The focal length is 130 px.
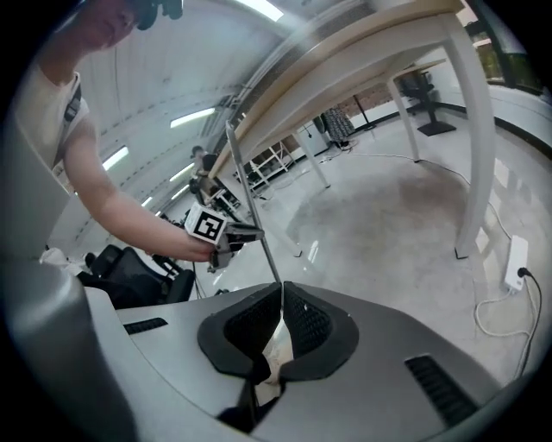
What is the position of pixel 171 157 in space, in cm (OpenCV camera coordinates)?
(-346.4, -193.7, 309.3)

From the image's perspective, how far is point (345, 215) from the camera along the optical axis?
898mm

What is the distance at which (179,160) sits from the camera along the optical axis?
3.687 m

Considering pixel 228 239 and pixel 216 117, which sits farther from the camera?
pixel 216 117

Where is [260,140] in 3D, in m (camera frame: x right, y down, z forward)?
(-0.071, -0.247, 0.366)

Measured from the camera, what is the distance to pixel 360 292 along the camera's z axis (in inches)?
19.19

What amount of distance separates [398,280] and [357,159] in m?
1.522

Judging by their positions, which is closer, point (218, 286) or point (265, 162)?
point (218, 286)

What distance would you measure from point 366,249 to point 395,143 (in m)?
1.488

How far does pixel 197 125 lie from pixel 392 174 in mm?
4661

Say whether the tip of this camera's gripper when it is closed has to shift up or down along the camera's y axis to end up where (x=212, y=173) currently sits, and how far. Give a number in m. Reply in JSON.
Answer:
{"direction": "up", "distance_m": 0.281}

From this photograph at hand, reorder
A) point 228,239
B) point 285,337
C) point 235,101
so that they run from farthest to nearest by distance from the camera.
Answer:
1. point 235,101
2. point 285,337
3. point 228,239

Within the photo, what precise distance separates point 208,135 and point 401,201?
5.135 m

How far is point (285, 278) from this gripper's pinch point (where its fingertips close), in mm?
787

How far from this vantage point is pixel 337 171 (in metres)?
1.535

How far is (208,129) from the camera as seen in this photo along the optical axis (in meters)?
3.266

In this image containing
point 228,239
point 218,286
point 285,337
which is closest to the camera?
point 228,239

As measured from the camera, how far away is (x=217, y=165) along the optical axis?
51.1 cm

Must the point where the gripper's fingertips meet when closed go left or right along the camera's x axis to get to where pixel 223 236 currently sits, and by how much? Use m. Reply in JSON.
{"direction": "left", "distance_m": 0.128}

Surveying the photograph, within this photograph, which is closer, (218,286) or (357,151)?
(218,286)

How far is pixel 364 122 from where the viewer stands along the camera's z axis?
2.262m

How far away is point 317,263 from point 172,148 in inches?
187.97

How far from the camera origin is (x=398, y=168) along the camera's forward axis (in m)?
0.850

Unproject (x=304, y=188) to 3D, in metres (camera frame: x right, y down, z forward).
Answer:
(0.299, -0.432, 1.757)

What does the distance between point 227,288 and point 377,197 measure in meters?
1.503

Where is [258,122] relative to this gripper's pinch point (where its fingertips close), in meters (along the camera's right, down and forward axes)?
(-0.062, -0.325, 0.204)

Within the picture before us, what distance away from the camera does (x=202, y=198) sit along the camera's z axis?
150.4cm
